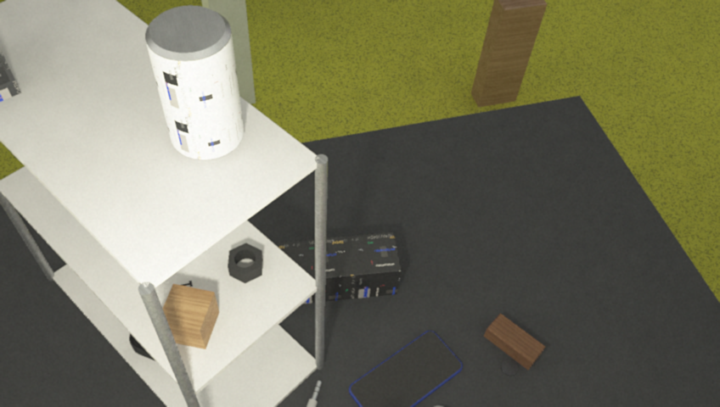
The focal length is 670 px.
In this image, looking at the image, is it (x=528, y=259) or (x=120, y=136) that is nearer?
(x=120, y=136)

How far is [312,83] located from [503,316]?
4.645 ft

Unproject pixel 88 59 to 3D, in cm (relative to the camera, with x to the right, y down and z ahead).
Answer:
(-27.3, -14.5, 66.9)

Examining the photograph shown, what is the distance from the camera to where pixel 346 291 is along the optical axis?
1.015 metres

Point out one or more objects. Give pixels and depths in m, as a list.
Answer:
- can (196,80): 0.519 m
- block (514,341): 0.977 m
- nut (244,254): 0.791 m

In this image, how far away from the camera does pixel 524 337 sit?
981mm

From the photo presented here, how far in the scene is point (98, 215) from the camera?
55.4 cm

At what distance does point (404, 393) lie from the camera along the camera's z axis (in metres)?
0.941

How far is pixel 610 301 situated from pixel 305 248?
493mm

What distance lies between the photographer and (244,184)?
22.93 inches

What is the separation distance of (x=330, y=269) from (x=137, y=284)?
30.3cm

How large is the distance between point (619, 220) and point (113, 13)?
0.875 m

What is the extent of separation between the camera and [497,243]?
1115 millimetres

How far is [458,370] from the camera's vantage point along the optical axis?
966 millimetres

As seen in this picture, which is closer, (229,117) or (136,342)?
(229,117)

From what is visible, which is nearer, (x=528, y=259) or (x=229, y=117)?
(x=229, y=117)

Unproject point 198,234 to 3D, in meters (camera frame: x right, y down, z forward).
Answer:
(-0.133, 0.026, 0.548)

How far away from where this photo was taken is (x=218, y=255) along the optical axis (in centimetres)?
80.0
